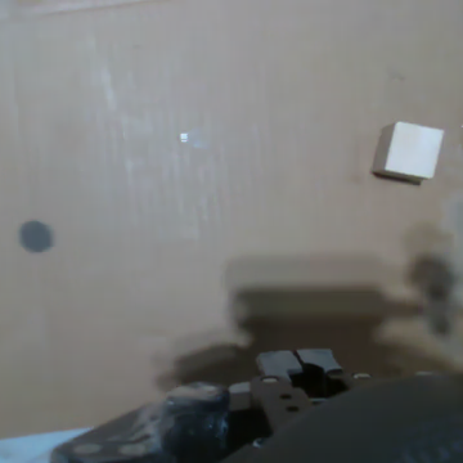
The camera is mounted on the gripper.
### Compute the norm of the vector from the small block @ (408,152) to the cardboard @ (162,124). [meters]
It's about 0.142 meters.

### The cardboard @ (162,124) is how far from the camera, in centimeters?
It's 34.7 centimeters away.

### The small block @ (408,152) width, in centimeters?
Best guess: 3.3 centimeters.

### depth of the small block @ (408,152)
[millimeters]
The depth is 329 millimeters.

